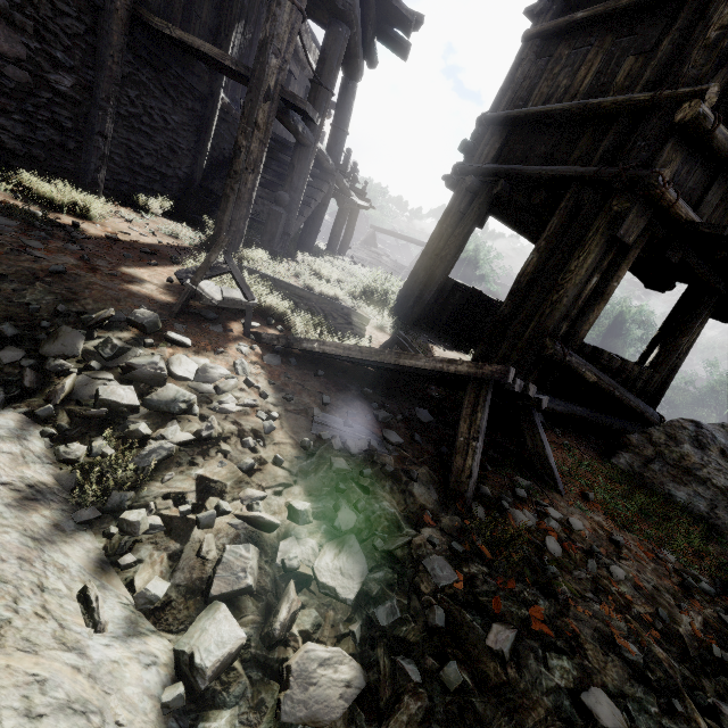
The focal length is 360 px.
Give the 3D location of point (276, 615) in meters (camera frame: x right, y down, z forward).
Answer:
(-0.33, 0.95, 1.37)

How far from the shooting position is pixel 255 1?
7367mm

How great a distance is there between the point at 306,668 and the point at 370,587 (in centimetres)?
41

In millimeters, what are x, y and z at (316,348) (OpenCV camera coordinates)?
(-368, -120, 2834)

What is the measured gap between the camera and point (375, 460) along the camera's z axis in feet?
7.79

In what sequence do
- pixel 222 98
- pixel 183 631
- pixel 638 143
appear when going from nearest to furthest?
pixel 183 631 < pixel 638 143 < pixel 222 98

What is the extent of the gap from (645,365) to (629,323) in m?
33.5

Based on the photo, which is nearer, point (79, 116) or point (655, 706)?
point (655, 706)

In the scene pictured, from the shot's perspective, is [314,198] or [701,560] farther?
[314,198]

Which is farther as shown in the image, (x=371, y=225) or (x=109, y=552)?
(x=371, y=225)

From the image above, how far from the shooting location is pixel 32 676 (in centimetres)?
100

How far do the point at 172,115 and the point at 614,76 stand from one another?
22.4 feet

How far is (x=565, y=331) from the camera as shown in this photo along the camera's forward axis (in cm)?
469

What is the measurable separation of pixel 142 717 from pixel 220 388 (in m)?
1.58

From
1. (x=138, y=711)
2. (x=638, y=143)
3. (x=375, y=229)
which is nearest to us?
(x=138, y=711)

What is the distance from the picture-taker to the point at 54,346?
6.86 ft

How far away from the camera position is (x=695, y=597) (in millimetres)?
2352

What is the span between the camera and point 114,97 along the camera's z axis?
507 centimetres

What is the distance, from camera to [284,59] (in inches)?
188

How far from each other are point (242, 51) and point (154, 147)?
329 centimetres

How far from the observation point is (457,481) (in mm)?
2268

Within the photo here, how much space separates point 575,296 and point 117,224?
5.92 metres

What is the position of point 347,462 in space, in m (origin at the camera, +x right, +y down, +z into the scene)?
(-0.10, 0.61, 2.26)
